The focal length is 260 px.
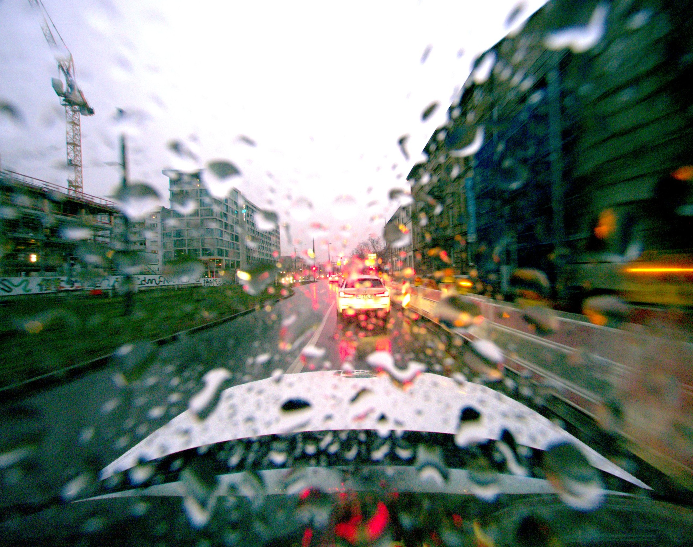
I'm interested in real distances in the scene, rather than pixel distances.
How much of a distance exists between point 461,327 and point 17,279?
48273 millimetres

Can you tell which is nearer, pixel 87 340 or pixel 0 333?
pixel 87 340

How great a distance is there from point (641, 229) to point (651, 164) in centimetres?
69

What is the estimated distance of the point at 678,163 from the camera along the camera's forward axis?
2.91m

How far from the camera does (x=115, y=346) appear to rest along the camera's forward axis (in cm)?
556

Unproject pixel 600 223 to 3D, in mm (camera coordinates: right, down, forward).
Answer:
(3073, -596, 3202)

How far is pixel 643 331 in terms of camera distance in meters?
1.78

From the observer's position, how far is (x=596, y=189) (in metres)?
3.23

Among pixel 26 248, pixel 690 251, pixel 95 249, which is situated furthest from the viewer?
pixel 95 249

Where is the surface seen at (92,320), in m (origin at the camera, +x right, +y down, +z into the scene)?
(-11.88, 2.18, 11.90)

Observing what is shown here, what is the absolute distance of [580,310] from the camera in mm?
1964

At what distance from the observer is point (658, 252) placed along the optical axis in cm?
342

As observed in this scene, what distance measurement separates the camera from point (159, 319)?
10.1m

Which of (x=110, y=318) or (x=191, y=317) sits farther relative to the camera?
(x=110, y=318)

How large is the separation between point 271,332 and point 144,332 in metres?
3.41

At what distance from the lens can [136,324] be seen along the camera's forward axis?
8860 millimetres

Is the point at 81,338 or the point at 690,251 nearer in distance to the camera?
the point at 690,251

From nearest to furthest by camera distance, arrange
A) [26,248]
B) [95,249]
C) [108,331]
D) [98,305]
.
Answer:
1. [108,331]
2. [98,305]
3. [26,248]
4. [95,249]

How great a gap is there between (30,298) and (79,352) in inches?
1681

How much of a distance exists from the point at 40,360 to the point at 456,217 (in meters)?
24.2

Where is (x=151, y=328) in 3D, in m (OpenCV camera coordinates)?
(-5.80, 1.63, 7.52)

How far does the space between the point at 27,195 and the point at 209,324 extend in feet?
23.9

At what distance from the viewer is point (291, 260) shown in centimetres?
4770
